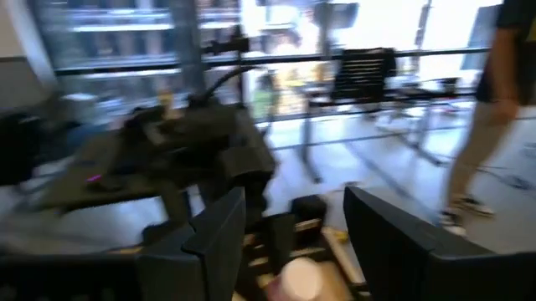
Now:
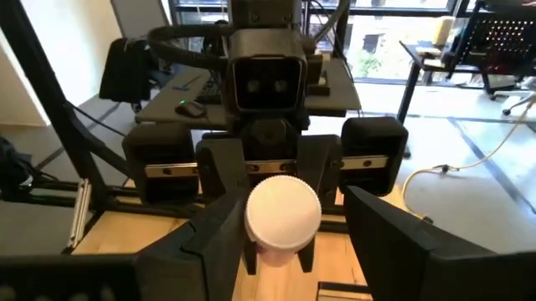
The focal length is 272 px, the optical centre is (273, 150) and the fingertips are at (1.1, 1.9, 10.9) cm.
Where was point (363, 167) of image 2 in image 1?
[306, 228]
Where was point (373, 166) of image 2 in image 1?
[311, 226]
